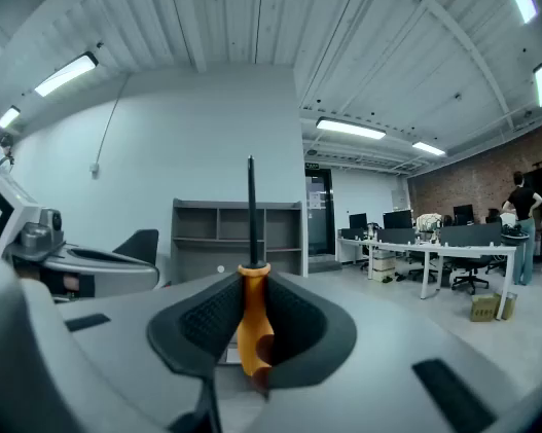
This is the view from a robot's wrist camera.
- Compute the depth of the spot at pixel [322, 68] in camera coordinates.
[A] 1283 millimetres [B] 2049 millimetres
- [A] 1283 millimetres
- between the spot at pixel [297, 86] and the spot at pixel [137, 170] which is further from camera
[A] the spot at pixel [137, 170] [B] the spot at pixel [297, 86]
- [B] the spot at pixel [297, 86]
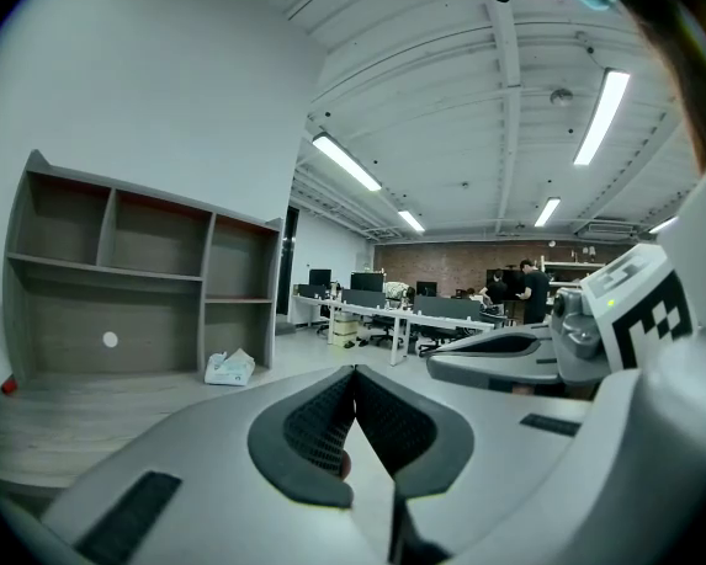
- Compute the depth of the spot at pixel [470, 222] in camera coordinates.
[A] 3635 millimetres [B] 2146 millimetres
- [A] 3635 millimetres
- between the spot at pixel [431, 148] and the spot at pixel [240, 133] which is further from camera
[A] the spot at pixel [431, 148] [B] the spot at pixel [240, 133]
- [A] the spot at pixel [431, 148]
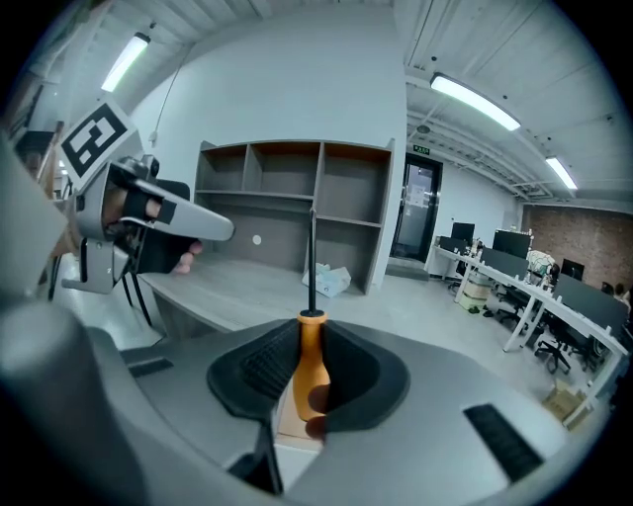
- Compute the depth of the spot at pixel [228, 291] in camera coordinates.
[A] 647 millimetres [B] 1297 millimetres [C] 457 millimetres [D] 916 millimetres
- [C] 457 millimetres
- between the spot at pixel [341, 182] and the spot at pixel [436, 190] which is further from camera
[A] the spot at pixel [341, 182] [B] the spot at pixel [436, 190]
- [B] the spot at pixel [436, 190]
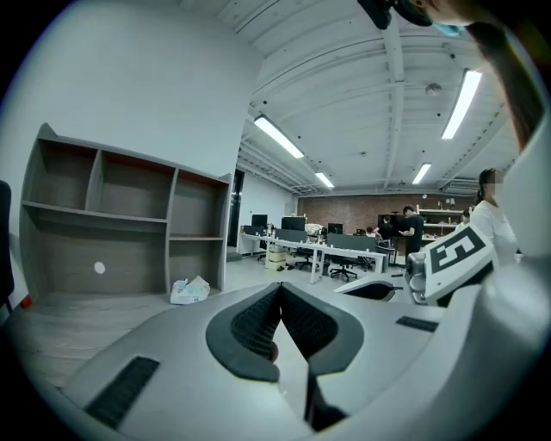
- Compute the depth of the spot at pixel [213, 246] in camera coordinates.
[A] 989 millimetres [B] 639 millimetres
- [B] 639 millimetres
- between the spot at pixel [168, 264] and the spot at pixel [248, 239] which is further from camera
[A] the spot at pixel [248, 239] [B] the spot at pixel [168, 264]
- [A] the spot at pixel [248, 239]
